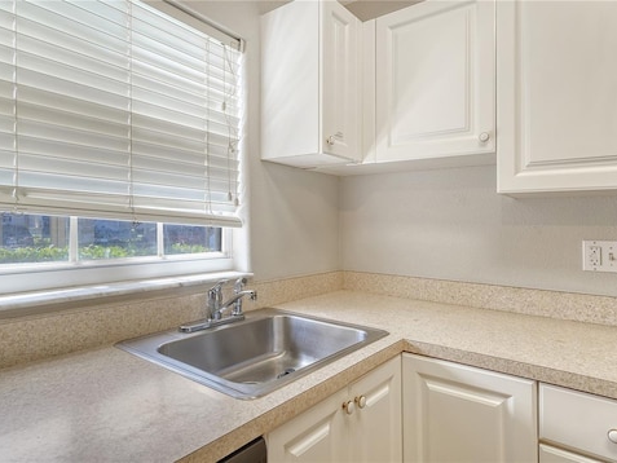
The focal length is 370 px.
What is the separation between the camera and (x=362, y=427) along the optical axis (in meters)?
1.05

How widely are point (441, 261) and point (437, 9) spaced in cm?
107

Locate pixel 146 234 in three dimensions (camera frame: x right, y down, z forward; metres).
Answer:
(-0.60, 0.01, 1.40)

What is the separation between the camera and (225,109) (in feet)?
5.10

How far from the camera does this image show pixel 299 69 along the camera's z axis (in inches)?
59.9

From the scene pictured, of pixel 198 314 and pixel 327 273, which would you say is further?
pixel 327 273

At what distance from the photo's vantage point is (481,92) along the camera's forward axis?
1.34 metres

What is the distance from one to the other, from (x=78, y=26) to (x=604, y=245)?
1.95 meters

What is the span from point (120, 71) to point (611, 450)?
5.76ft

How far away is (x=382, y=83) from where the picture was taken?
1.62m

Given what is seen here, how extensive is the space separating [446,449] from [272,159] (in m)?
1.26

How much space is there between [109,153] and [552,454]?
1552mm

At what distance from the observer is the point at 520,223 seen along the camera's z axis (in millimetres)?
1567

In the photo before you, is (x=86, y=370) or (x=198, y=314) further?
(x=198, y=314)

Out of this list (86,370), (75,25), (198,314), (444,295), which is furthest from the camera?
(444,295)

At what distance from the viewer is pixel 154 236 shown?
4.67 feet

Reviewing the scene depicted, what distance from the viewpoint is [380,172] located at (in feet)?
6.35

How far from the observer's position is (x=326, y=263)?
204cm

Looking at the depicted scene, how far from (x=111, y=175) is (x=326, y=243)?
113cm

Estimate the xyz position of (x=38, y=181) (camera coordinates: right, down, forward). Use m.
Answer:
(-0.76, -0.14, 1.07)

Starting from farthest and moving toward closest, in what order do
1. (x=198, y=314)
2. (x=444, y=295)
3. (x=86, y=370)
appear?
(x=444, y=295) > (x=198, y=314) > (x=86, y=370)

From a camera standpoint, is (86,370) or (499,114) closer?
(86,370)

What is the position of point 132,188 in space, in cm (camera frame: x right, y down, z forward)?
(-59, -15, 127)
